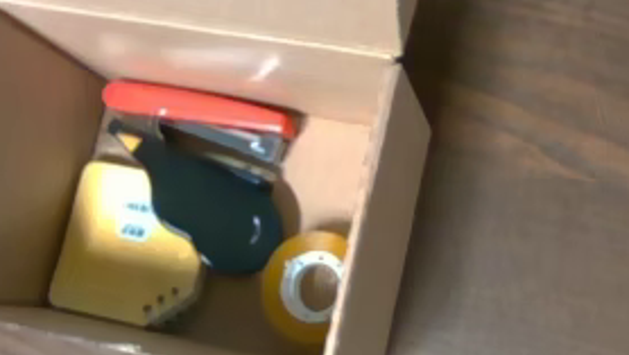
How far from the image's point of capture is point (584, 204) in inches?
14.01

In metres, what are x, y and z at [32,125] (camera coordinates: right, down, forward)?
(-0.135, -0.024, 0.394)

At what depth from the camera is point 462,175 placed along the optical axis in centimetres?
37.7

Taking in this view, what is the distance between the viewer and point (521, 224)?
36.3 centimetres

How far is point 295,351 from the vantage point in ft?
1.239

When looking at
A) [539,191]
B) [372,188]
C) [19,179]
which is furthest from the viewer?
[19,179]

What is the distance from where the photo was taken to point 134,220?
0.405 metres

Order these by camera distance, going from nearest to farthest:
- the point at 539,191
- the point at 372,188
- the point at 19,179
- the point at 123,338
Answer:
the point at 372,188 < the point at 123,338 < the point at 539,191 < the point at 19,179

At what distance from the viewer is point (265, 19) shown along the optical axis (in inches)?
12.48

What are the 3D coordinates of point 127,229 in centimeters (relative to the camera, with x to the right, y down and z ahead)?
(-9.5, 2.8, 40.6)

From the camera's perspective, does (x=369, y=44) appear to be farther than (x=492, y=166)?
No

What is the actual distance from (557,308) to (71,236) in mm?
258

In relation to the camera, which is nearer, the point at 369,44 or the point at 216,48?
the point at 369,44

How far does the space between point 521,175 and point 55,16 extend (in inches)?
9.00

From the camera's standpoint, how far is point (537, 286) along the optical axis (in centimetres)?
35.4

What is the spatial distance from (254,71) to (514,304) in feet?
0.552

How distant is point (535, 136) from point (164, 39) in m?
0.183

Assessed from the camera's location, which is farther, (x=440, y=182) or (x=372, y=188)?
(x=440, y=182)

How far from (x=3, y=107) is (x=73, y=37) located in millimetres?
46

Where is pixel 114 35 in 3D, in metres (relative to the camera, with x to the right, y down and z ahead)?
(-0.087, -0.063, 0.359)

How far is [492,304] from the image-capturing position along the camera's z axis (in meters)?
0.358

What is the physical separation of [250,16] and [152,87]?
10.9cm

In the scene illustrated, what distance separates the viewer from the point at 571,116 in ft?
1.207
